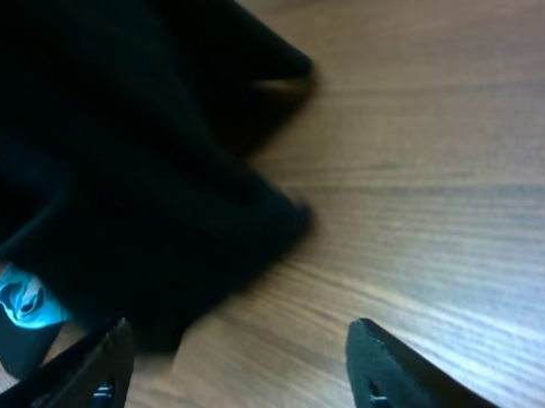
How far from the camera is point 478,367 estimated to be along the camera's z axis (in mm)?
276

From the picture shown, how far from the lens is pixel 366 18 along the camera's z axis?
1.576 ft

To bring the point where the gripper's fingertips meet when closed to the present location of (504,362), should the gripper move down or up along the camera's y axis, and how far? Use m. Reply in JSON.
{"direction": "down", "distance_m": 0.076}

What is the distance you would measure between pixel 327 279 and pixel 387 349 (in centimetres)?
28.3

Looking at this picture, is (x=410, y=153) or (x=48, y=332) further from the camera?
(x=48, y=332)

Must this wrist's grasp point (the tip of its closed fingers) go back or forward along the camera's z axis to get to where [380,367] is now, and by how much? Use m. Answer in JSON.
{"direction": "back", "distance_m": 0.018}

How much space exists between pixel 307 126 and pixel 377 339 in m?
0.387

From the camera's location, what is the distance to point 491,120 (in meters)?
0.351

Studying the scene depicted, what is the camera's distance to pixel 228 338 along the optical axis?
371 mm

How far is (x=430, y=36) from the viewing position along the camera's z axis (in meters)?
0.422

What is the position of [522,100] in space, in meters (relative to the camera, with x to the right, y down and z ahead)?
(0.222, -0.093, 0.347)

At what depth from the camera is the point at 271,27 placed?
1.852 feet

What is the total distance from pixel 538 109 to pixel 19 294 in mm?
665

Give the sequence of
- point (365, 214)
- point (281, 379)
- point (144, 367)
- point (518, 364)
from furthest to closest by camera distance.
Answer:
point (144, 367)
point (365, 214)
point (281, 379)
point (518, 364)

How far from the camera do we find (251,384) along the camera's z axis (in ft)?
1.116

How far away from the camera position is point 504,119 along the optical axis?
13.63 inches

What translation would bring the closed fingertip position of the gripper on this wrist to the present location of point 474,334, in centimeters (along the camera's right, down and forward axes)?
(15.7, 6.3, 19.1)

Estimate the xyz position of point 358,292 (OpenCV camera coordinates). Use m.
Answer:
(0.075, 0.079, 0.336)

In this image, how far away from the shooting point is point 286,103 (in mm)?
479

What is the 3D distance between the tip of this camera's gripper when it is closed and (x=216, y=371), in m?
0.301

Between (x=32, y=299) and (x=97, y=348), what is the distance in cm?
53.2

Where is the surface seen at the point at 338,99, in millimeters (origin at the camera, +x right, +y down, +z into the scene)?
(77, -124, 442)

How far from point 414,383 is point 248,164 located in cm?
40.9

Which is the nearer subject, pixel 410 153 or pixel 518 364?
pixel 518 364

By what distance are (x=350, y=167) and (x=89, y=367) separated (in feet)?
1.166

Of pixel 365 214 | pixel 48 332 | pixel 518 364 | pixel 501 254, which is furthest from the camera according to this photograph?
pixel 48 332

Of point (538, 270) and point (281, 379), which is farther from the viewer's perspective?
point (281, 379)
